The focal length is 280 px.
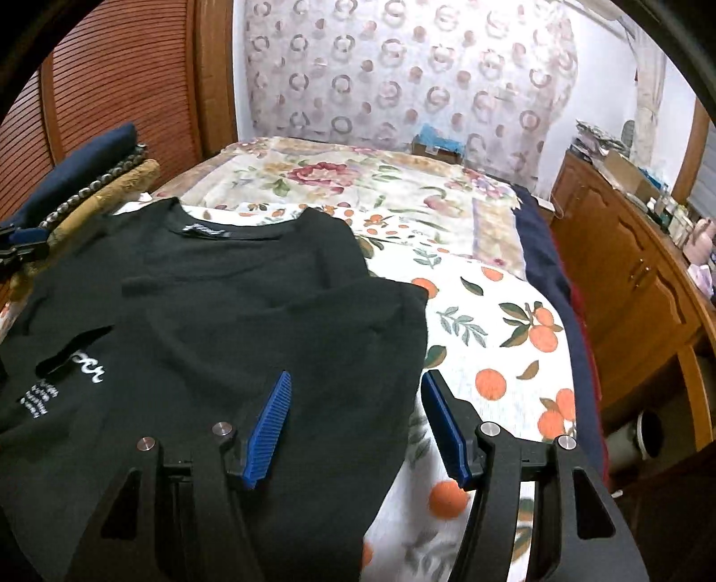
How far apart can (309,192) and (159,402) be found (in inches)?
30.91

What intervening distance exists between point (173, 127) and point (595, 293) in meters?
2.076

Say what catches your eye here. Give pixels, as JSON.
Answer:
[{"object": "bed", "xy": [505, 313]}]

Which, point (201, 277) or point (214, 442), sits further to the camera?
point (201, 277)

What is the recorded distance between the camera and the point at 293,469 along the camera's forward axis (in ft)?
0.343

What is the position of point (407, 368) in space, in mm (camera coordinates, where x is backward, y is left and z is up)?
(-140, -26, -29)

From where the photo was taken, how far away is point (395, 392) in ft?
0.431

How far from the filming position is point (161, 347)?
13.6 cm

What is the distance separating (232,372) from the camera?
0.443 feet

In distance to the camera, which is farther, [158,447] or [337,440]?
[337,440]

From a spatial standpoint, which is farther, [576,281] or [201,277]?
[576,281]

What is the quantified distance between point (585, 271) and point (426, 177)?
3.439 feet

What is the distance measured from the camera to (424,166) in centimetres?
105.9

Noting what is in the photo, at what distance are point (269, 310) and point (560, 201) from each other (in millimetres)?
2051

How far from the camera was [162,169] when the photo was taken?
0.834 metres

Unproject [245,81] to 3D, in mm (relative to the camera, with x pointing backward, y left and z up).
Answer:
(-1504, 823, 1717)

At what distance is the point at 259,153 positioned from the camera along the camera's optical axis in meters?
1.023

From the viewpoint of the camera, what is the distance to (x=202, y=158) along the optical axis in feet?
3.435
